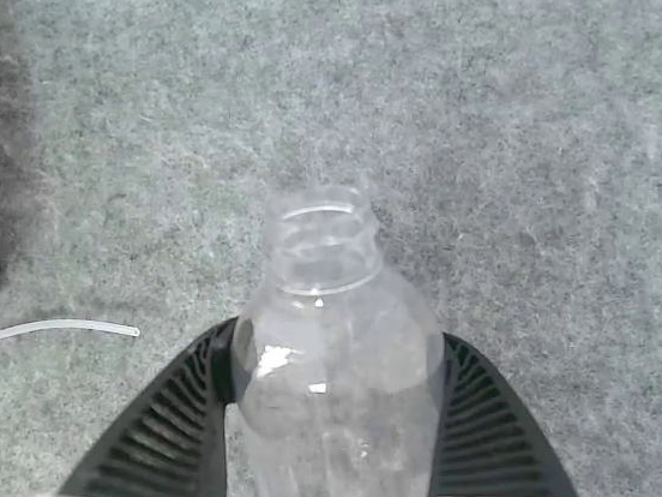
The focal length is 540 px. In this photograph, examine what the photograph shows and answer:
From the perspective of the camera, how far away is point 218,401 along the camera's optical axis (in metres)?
0.115

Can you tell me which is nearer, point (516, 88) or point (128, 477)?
point (128, 477)

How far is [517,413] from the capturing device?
0.099 metres

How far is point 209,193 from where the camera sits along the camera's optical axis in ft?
0.731

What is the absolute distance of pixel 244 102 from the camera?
232 millimetres

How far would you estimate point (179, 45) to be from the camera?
0.791 feet

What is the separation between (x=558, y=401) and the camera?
195 millimetres

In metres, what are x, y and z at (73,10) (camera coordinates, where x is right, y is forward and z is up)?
(-0.117, 0.250, 0.108)

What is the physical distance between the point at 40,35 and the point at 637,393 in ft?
0.949

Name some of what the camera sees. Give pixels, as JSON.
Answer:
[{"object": "clear bottle", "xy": [335, 363]}]

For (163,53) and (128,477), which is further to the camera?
(163,53)

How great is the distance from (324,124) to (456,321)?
3.81 inches

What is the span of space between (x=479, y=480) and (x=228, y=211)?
15.8cm

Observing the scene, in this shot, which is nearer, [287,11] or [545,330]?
[545,330]

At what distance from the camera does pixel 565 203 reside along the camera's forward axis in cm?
21.2

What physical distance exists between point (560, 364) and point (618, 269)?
0.142 ft

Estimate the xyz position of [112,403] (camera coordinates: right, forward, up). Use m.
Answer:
(-0.083, 0.207, -0.059)

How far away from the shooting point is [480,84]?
0.227 meters
